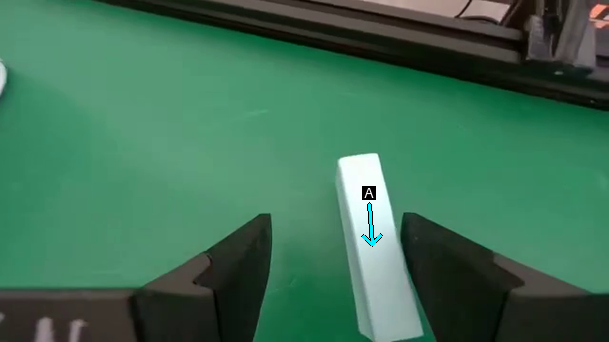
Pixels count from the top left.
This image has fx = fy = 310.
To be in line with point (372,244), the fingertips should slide 1.3 centimeters to the right.
